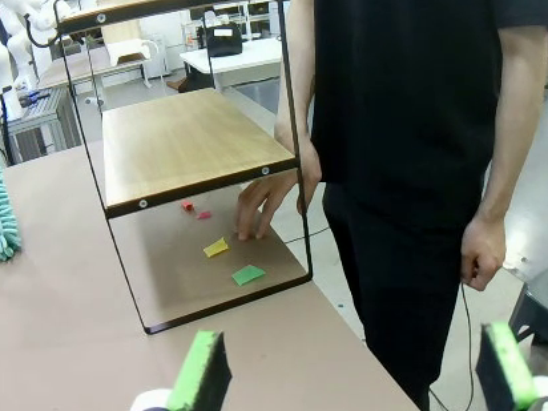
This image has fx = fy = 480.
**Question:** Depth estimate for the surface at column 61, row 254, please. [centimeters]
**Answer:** It's about 70.9 centimeters away.

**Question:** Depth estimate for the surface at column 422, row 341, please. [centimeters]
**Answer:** It's about 74.7 centimeters away.

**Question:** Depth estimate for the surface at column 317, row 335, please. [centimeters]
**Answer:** It's about 49.2 centimeters away.

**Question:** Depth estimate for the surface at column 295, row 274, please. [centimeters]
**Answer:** It's about 58.9 centimeters away.

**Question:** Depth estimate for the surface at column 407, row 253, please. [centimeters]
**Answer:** It's about 67.6 centimeters away.

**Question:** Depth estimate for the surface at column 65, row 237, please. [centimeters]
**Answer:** It's about 75.4 centimeters away.

